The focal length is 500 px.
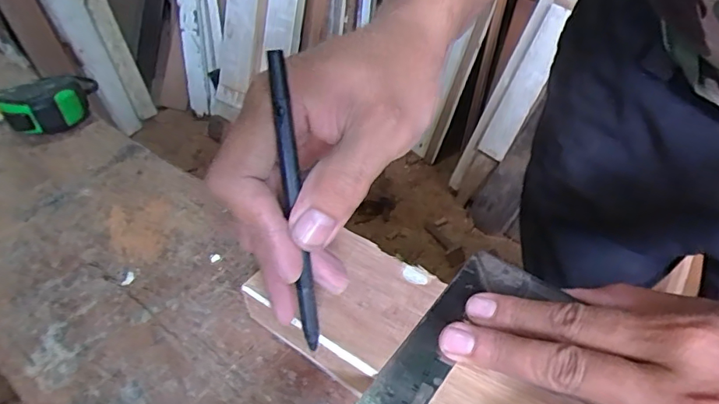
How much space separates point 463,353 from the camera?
23.7cm

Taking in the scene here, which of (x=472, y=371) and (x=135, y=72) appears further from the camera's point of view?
(x=135, y=72)

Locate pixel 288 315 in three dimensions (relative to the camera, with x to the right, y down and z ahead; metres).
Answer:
(-0.036, 0.058, 0.248)

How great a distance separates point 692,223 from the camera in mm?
431

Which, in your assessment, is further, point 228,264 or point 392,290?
point 228,264

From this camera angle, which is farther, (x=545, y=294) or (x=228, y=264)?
(x=228, y=264)

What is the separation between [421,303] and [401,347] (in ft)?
0.099

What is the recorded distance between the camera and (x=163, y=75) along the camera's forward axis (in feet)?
6.753

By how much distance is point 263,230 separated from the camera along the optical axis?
202 millimetres

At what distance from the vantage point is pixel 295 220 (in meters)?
0.207

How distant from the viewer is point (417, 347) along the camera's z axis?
0.248m

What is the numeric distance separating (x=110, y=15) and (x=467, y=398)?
213.5cm

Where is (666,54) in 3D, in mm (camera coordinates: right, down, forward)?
(243, -116, 399)

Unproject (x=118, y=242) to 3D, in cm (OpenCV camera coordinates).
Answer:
(-19.7, 3.3, 40.1)

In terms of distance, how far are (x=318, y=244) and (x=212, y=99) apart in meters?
1.945

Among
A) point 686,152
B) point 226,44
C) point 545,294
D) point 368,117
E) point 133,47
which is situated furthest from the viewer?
point 133,47

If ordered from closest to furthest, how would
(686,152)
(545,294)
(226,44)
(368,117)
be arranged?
(368,117) < (545,294) < (686,152) < (226,44)

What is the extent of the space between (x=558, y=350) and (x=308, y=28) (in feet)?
4.832

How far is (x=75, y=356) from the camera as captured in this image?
1.066 feet

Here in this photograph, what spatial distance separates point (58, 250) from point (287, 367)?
0.223 metres

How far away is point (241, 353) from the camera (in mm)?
326

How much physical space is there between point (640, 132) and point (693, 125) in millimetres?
39

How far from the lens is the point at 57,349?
12.97 inches
